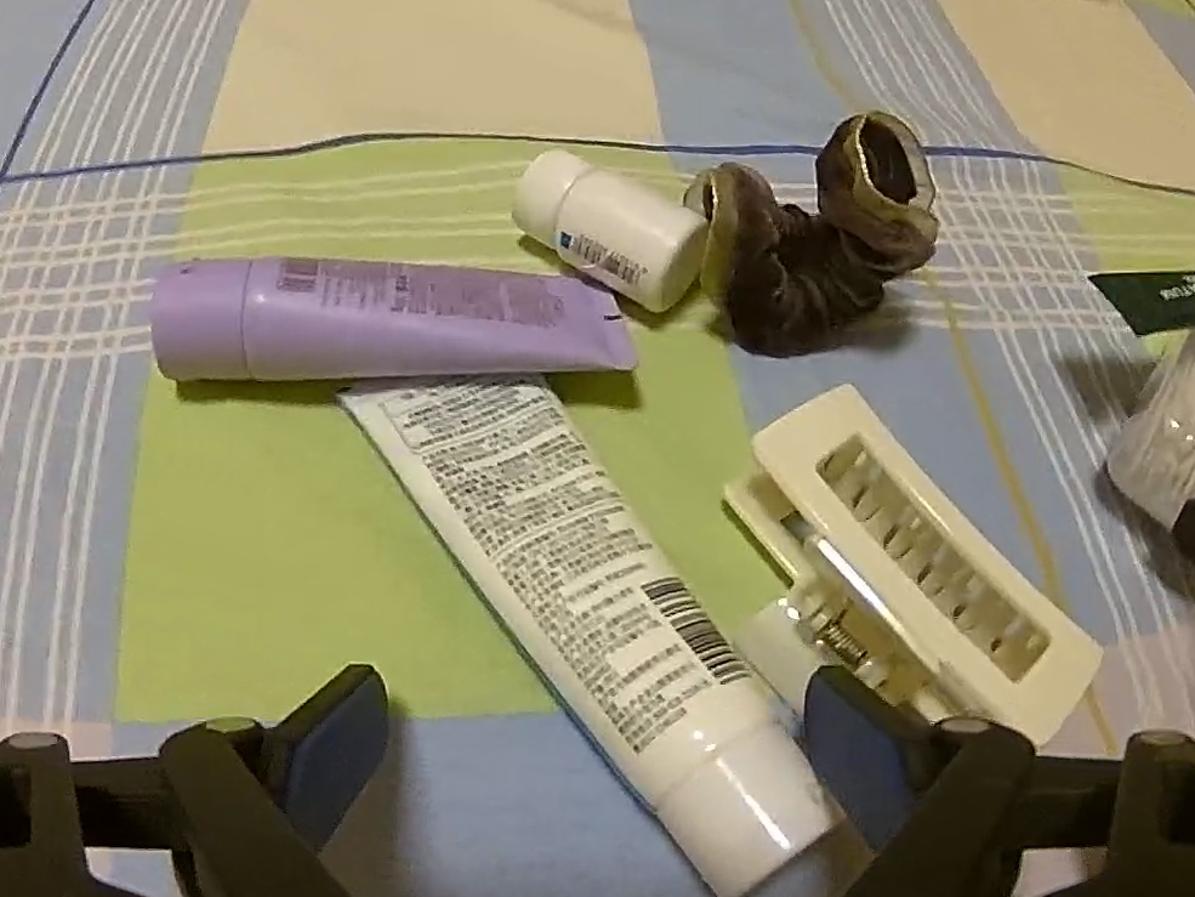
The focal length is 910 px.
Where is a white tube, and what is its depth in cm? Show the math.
Location: (564, 586)
Endpoints: (528, 658), (665, 558)
Size in pixels = sqrt((665 - 528)^2 + (658 - 558)^2) = 170 px
Physical size ≈ 3.2 cm
Distance = focal length * physical size / size in pixels = 910 * 3.2 / 170 = 17.1 cm
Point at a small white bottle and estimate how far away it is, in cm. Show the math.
Location: (607, 228)
Endpoints: (521, 177), (699, 274)
Size in pixels = sqrt((699 - 521)^2 + (274 - 177)^2) = 203 px
Physical size ≈ 5.2 cm
Distance = focal length * physical size / size in pixels = 910 * 5.2 / 203 = 23.3 cm
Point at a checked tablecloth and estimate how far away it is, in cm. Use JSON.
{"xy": [6, 478], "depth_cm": 18.6}
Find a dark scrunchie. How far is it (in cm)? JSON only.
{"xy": [820, 234], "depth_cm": 21.5}
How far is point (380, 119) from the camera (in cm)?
26.2
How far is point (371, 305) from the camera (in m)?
0.194
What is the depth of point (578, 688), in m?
0.161
